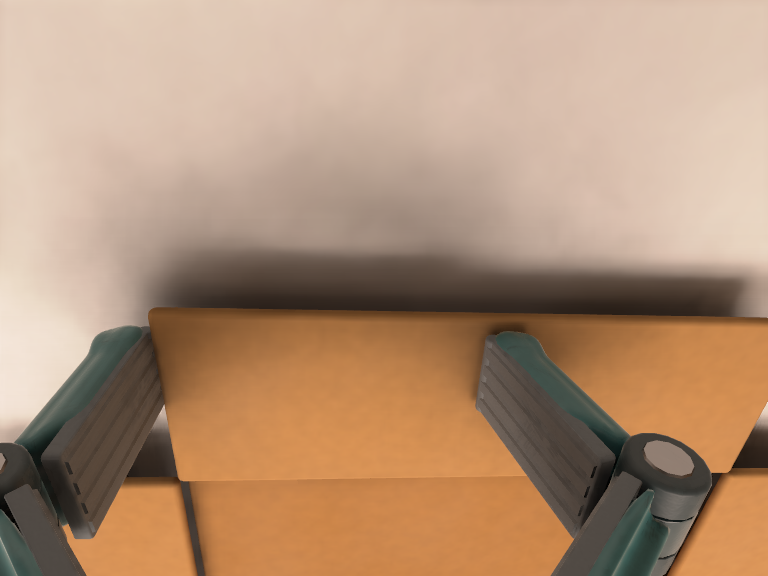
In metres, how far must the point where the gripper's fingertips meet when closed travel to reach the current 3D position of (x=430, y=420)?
0.033

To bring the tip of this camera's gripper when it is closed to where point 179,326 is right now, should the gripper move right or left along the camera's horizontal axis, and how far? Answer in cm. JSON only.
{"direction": "left", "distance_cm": 3.8}

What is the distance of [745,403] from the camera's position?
147mm

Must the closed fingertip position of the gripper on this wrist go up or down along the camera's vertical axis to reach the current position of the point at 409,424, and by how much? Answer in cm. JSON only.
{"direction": "down", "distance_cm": 2.0}

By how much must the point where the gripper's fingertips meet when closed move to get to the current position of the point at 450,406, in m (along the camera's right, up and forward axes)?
(0.032, -0.014, 0.004)

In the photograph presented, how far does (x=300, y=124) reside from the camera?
0.117m

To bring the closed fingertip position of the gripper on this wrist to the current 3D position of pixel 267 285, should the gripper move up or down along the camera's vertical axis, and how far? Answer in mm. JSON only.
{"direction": "up", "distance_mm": 21}

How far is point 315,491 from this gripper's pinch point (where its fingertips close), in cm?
5.5

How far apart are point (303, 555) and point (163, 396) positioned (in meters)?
0.087

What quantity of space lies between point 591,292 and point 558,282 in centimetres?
1.2

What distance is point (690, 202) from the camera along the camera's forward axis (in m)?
0.134

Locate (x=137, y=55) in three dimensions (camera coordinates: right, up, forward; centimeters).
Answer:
(-5.5, 5.2, 10.8)

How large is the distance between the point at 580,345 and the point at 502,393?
29 millimetres

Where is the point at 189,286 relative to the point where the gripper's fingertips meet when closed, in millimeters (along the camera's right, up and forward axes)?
(-42, 21, 0)

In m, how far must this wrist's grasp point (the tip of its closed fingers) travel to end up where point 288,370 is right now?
0.014

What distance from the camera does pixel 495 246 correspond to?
0.136 meters

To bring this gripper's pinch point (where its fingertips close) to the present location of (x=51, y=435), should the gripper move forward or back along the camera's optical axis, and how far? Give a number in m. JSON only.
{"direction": "back", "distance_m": 0.042}

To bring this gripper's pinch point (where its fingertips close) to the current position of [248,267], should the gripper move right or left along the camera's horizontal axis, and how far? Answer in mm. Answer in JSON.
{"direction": "left", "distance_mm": 25}

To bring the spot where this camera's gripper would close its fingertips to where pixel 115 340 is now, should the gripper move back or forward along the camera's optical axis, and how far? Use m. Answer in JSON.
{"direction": "back", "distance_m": 0.018}

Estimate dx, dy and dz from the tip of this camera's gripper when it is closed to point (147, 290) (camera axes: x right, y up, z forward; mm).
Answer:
(-53, 20, 0)
